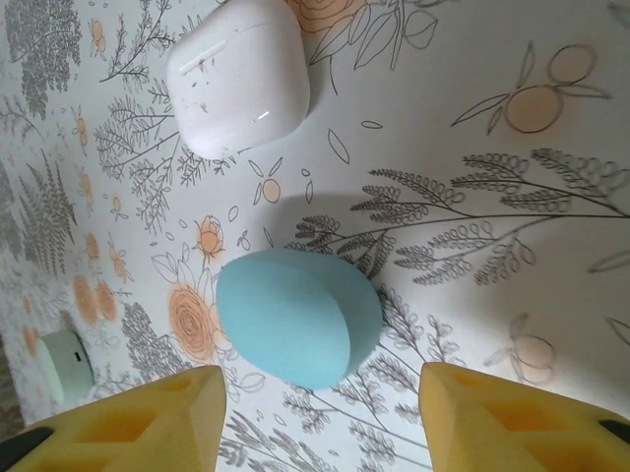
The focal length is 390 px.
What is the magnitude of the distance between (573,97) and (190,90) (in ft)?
0.369

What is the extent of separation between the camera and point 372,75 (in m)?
0.112

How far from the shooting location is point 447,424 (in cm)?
7.6

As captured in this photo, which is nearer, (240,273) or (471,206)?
(471,206)

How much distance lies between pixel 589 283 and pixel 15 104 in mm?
399

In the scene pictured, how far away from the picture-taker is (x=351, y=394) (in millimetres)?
141

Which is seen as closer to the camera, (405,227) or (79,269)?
(405,227)

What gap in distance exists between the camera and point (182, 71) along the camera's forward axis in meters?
0.131

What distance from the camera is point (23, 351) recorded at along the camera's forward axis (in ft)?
1.519

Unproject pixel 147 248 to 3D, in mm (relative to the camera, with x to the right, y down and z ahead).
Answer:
(-97, 7, 217)

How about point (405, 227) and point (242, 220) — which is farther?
point (242, 220)

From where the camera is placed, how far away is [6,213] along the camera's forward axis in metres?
0.391

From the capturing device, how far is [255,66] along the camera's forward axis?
11.3 centimetres

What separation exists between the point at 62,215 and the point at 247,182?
216mm

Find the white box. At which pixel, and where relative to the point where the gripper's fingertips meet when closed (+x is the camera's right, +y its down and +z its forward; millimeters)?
(238, 73), offset (-25, -85, 24)

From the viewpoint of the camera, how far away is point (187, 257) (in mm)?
192

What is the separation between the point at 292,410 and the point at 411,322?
0.076 m

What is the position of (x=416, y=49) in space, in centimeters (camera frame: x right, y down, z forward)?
(2.7, -5.0, 10.2)
